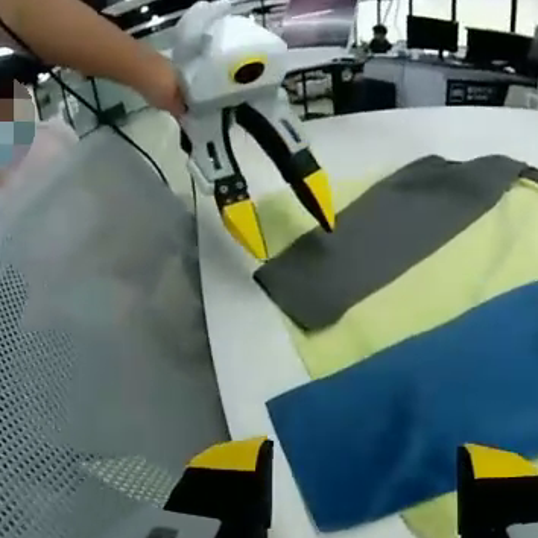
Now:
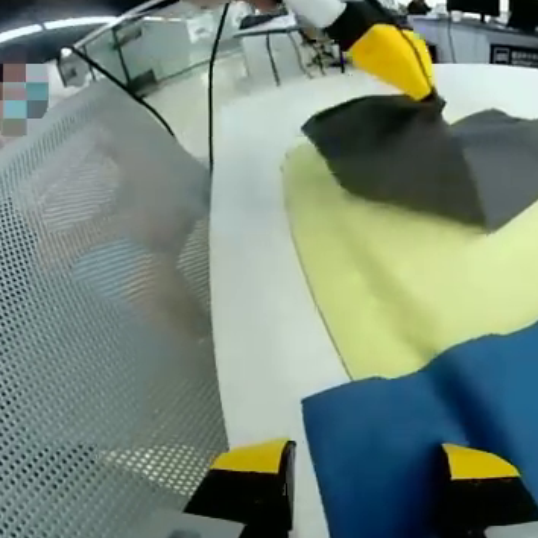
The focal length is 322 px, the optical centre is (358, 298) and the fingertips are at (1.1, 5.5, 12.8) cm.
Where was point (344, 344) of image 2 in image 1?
[305, 350]
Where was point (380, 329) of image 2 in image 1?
[334, 336]
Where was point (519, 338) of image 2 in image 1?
[434, 335]
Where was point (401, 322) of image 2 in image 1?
[349, 332]
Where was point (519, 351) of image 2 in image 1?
[435, 346]
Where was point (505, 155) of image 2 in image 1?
[437, 196]
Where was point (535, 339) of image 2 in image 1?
[449, 336]
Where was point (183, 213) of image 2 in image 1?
[173, 246]
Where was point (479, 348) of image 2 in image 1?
[406, 345]
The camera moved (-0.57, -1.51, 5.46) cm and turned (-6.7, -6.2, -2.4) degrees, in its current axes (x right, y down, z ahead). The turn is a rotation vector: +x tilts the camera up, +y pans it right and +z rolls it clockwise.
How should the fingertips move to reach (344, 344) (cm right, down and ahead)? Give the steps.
Match in image 1: (305, 350)
Lens distortion: small
With the camera's turn undone = (305, 350) rotated by (6.7, 6.2, 2.4) degrees = (339, 310)
Parallax in y = 310 - 344 = -34 px
Pixels from centre = 310 - 298 = 12 px
Depth = (focal length · move down - pixels from centre · move ahead) / parallax = (322 · (-1.51) - 12 · 5.46) / (-34) = (-486.22 - 65.52) / (-34) = -551.74 / (-34) = 16.2 cm
Right of the camera = (x - centre x) · depth / focal length = (344 - 358) · 16.2 / 322 = -0.7 cm
Down from the camera = (y - centre y) · depth / focal length = (344 - 298) · 16.2 / 322 = 2.3 cm
Offset = (right, down, depth) - fingertips = (-0.7, 2.3, 16.2) - (1.1, 5.5, 12.8) = (-1.8, -3.2, 3.4) cm
Is that point where the fingertips would close? no
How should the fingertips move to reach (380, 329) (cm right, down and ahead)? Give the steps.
Match in image 1: (334, 336)
Lens distortion: small
With the camera's turn undone = (334, 336) rotated by (6.7, 6.2, 2.4) degrees = (368, 298)
Parallax in y = 298 - 329 = -31 px
Pixels from centre = 298 - 298 = 0 px
Depth = (focal length · move down - pixels from centre · move ahead) / parallax = (322 · (-1.51) - 0 · 5.46) / (-31) = (-486.22 - 0) / (-31) = -486.22 / (-31) = 15.7 cm
Right of the camera = (x - centre x) · depth / focal length = (380 - 358) · 15.7 / 322 = 1.1 cm
Down from the camera = (y - centre y) · depth / focal length = (329 - 298) · 15.7 / 322 = 1.5 cm
Offset = (right, down, depth) - fingertips = (1.1, 1.5, 15.7) - (1.1, 5.5, 12.8) = (0.0, -4.0, 2.9) cm
Is that point where the fingertips would close? no
